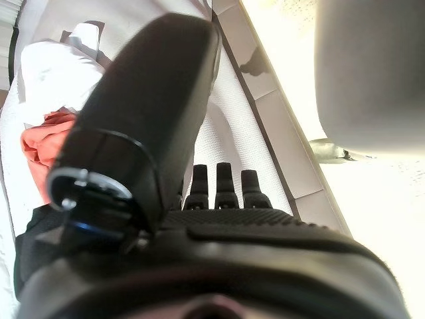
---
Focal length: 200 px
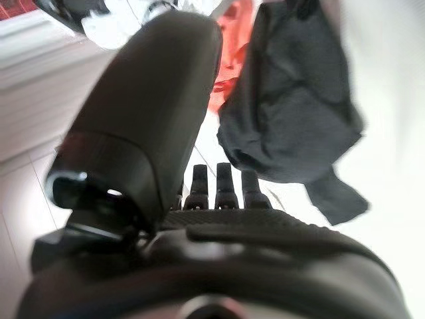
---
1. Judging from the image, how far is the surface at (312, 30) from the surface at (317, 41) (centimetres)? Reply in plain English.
Looks like 1.6 cm.
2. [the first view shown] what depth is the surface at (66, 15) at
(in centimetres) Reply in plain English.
Looks like 45.2 cm.
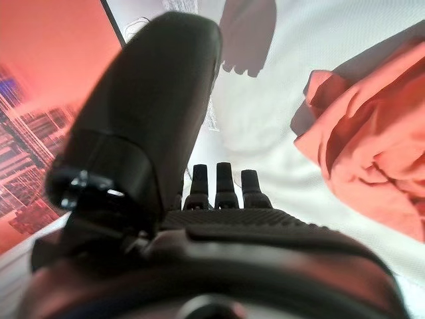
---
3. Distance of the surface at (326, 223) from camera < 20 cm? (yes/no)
No
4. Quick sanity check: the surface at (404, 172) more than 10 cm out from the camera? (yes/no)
Yes
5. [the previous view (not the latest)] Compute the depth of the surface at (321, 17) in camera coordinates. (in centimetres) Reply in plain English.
26.9 cm from the camera.
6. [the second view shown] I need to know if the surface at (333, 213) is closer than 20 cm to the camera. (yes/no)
No
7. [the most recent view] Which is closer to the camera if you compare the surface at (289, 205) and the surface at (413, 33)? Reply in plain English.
The surface at (413, 33).
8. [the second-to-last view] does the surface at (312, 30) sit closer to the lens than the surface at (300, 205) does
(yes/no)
Yes
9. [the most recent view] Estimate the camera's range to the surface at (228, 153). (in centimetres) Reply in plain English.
Its depth is about 61.5 cm.
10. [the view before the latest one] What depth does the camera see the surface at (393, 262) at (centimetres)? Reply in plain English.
The surface at (393, 262) sits about 38.1 cm away.
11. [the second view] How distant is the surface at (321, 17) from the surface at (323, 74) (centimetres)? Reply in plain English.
Roughly 7.4 cm.
